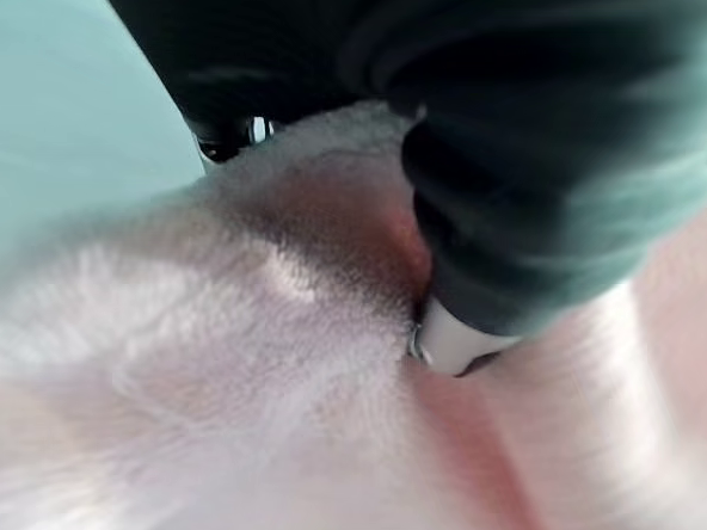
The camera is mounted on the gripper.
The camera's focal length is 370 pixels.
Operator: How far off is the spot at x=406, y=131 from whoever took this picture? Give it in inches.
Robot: 4.2in
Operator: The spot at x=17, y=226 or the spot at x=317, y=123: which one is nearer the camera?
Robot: The spot at x=317, y=123
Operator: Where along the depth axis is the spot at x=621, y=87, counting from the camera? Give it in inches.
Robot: 1.7in
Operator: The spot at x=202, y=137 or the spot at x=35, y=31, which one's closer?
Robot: The spot at x=202, y=137
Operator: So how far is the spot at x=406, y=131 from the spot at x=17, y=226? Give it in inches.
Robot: 7.4in
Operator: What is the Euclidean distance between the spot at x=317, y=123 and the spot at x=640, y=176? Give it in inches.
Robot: 3.6in
